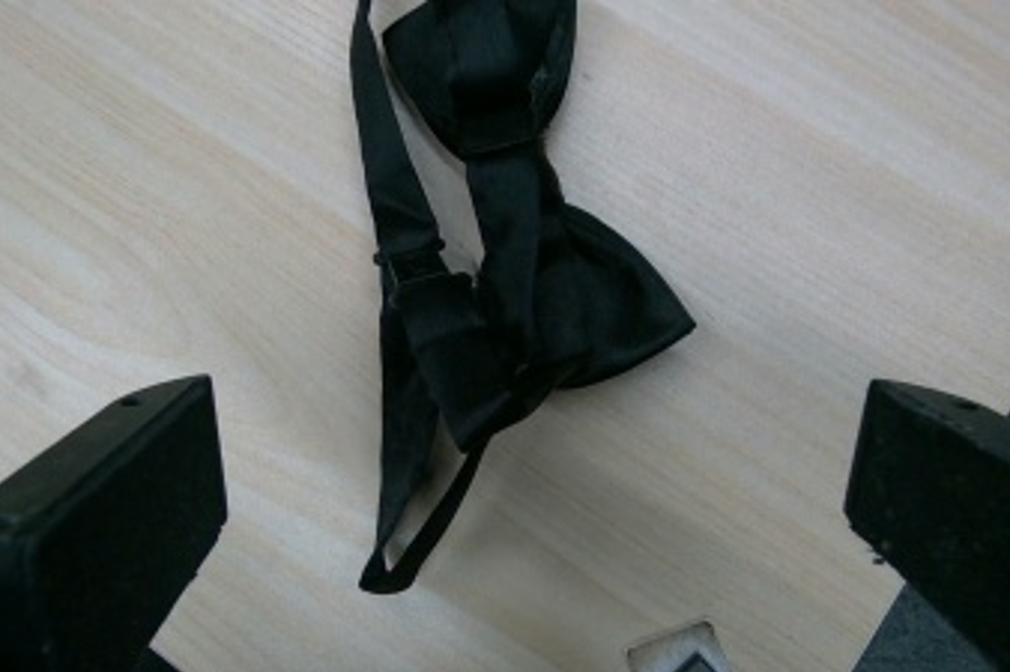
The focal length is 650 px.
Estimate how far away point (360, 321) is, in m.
0.154
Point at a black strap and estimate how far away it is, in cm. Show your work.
Position in the image: (569, 312)
Edge pixels: (383, 296), (670, 290)
Size in pixels = sqrt((670 - 383)**2 + (296 - 290)**2) = 287 px
Physical size ~ 6.1 cm
Distance = focal length * physical size / size in pixels = 650 * 6.1 / 287 = 13.8 cm
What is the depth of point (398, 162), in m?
0.145
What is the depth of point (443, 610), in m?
0.145
